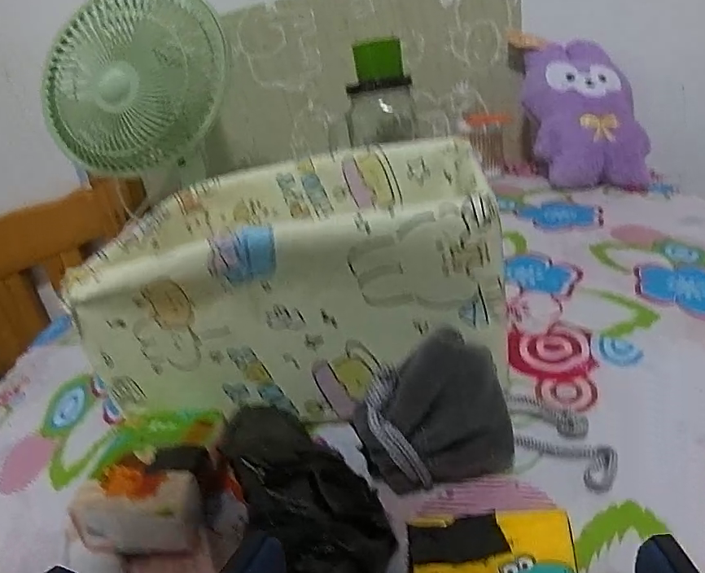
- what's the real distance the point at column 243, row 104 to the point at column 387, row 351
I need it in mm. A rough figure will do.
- 576 mm
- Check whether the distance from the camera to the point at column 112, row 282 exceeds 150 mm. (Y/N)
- Y
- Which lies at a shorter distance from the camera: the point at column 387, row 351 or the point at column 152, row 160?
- The point at column 387, row 351
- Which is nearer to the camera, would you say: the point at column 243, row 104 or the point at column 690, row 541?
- The point at column 690, row 541
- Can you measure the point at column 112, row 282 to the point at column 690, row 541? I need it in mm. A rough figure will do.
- 247 mm
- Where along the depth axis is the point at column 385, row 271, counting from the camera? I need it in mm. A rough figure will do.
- 188 mm
